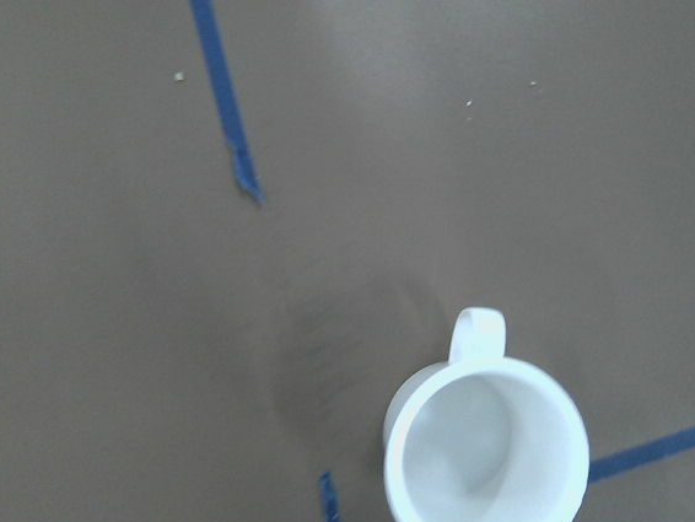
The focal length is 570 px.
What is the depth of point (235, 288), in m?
0.272
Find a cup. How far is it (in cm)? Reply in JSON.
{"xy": [486, 445], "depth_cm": 26.6}
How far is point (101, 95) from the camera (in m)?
0.268
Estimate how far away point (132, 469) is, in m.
0.264
